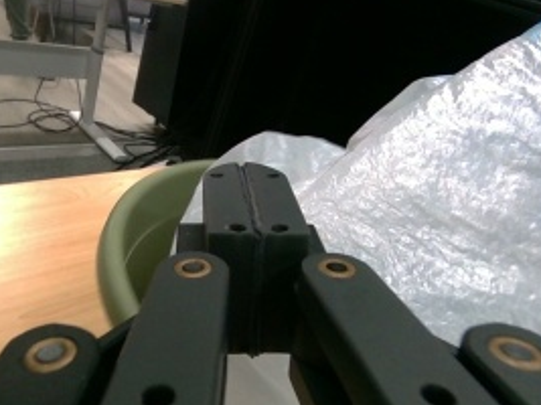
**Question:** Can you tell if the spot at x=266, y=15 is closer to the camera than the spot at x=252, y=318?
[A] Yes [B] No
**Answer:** B

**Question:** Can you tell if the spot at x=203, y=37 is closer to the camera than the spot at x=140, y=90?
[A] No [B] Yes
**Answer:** B

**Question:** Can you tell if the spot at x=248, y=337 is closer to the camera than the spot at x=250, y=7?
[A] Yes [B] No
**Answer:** A

